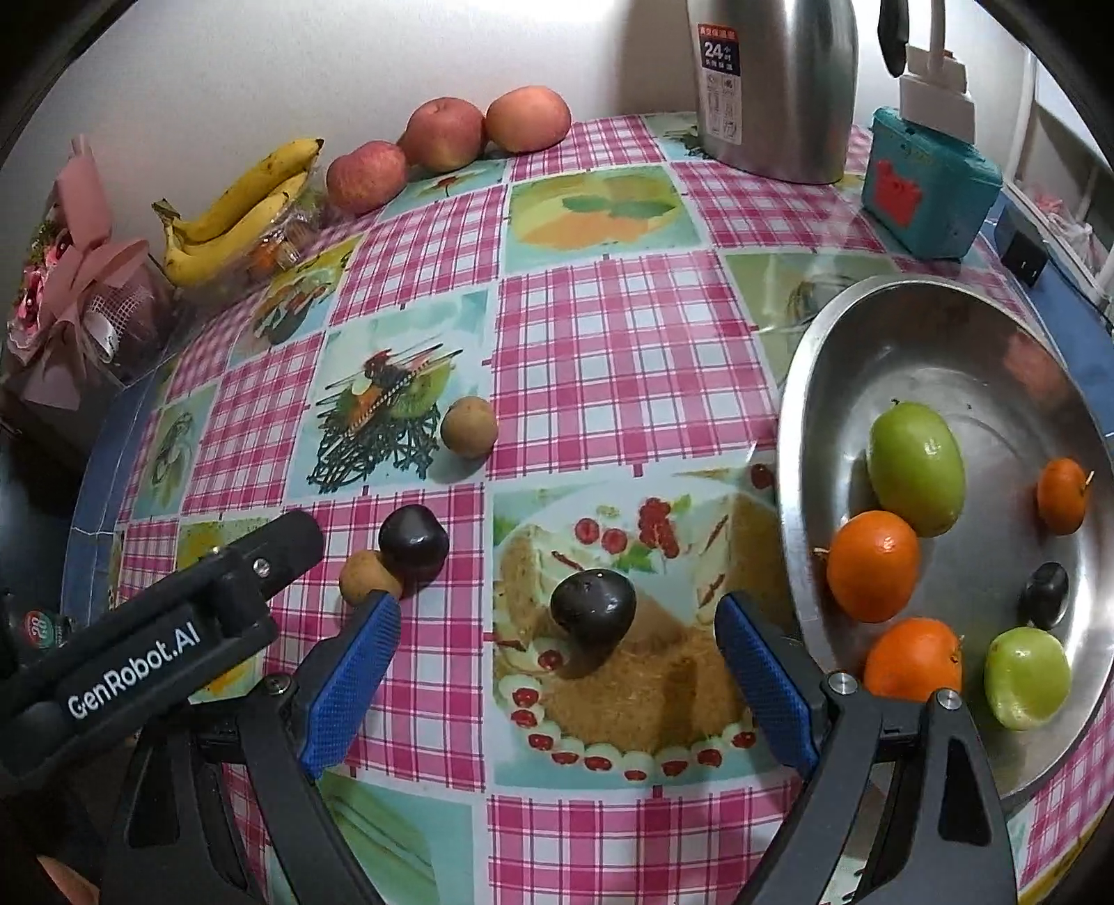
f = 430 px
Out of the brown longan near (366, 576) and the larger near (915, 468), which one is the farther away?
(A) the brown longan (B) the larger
A
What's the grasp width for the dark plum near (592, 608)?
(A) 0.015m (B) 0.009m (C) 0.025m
C
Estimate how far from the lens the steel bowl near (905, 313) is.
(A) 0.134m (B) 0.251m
A
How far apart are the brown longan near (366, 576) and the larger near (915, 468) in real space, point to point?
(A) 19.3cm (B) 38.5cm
A
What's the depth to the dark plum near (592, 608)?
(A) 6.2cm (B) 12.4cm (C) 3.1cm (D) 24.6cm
B
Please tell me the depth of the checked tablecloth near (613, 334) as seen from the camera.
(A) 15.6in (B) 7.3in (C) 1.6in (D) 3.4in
B
